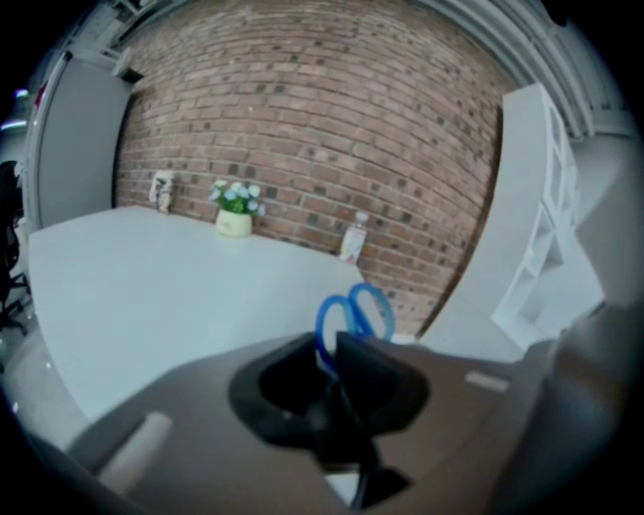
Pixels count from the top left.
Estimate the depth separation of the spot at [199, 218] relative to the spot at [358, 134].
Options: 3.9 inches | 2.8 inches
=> 3.9 inches
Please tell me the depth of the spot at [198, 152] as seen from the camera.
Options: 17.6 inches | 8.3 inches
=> 17.6 inches
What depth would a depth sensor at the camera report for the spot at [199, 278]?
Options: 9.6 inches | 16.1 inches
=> 9.6 inches
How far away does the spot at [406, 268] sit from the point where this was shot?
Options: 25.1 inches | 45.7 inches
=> 25.1 inches
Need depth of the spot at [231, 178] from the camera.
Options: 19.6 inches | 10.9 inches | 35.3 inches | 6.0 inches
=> 19.6 inches
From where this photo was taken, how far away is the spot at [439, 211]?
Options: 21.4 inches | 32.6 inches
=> 21.4 inches
